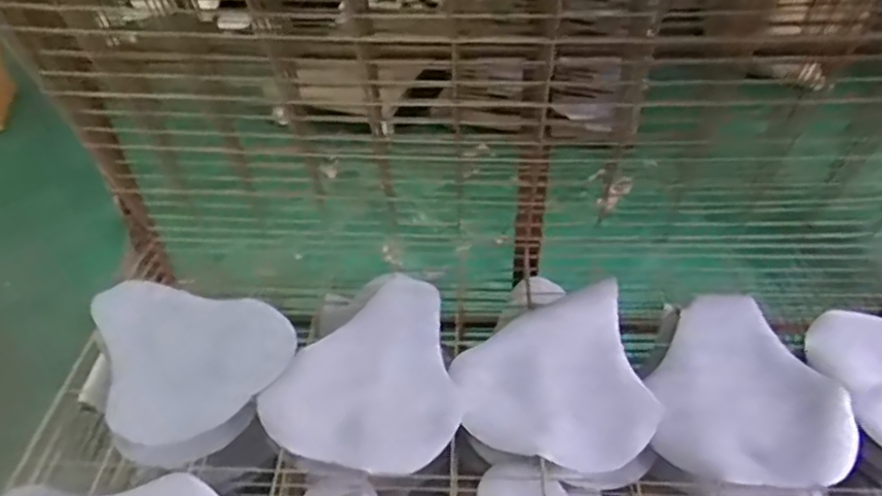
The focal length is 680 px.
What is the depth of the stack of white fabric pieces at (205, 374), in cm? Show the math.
Opposite edges: (99, 335), (296, 335)
Real span ≈ 25.7 cm
Apparent span = 296 - 99 = 197 px
Depth = focal length × real span / apparent span = 680 × 25.7 / 197 = 88.7 cm
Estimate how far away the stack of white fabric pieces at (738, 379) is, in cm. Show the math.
Opposite edges: (648, 387), (845, 389)
Real span ≈ 24.1 cm
Apparent span = √((845 - 648)² + (389 - 387)²) = 197 px
Depth = focal length × real span / apparent span = 680 × 24.1 / 197 = 83.2 cm
